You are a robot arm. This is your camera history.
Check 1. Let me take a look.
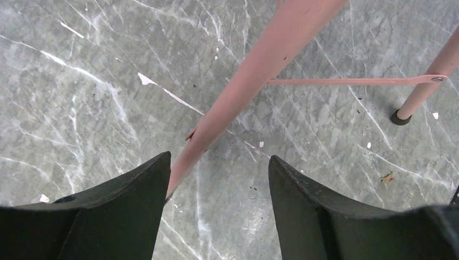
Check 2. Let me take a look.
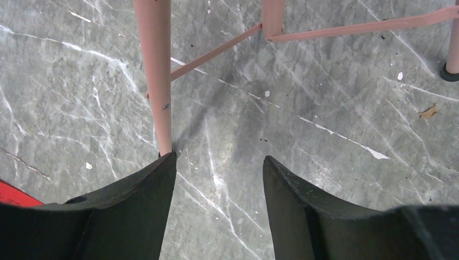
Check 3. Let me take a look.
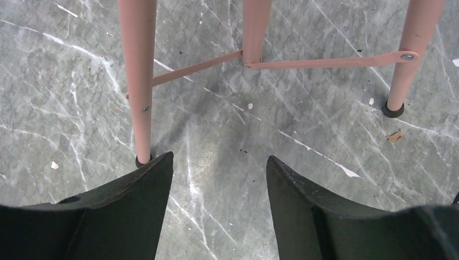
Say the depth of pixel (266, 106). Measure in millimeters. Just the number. 281
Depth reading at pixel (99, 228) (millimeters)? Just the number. 66
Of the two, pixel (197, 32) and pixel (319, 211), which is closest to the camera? pixel (319, 211)
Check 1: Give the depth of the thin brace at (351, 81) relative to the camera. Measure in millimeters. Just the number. 304
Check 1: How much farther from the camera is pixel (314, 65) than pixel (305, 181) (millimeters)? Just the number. 206
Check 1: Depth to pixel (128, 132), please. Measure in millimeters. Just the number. 276
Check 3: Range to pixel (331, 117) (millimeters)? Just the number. 276
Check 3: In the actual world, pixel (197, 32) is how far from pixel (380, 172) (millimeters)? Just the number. 275
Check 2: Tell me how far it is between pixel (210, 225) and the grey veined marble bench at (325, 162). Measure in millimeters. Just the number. 159
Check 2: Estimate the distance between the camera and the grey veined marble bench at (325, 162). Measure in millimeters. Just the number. 267
